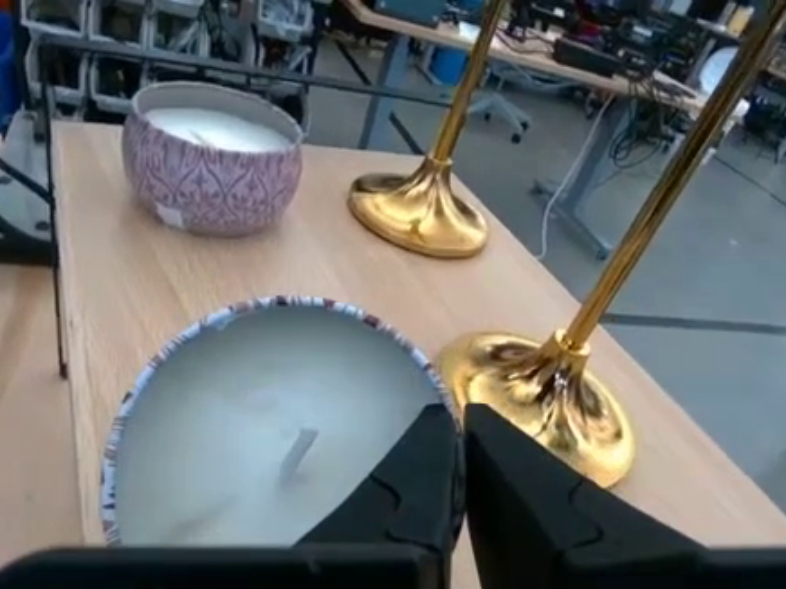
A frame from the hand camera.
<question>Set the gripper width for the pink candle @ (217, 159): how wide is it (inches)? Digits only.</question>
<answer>2.3</answer>
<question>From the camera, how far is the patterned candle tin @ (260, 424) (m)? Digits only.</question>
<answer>0.110</answer>
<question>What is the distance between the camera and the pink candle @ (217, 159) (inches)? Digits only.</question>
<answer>7.4</answer>
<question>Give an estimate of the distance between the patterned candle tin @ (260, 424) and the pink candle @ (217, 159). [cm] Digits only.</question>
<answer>11.1</answer>
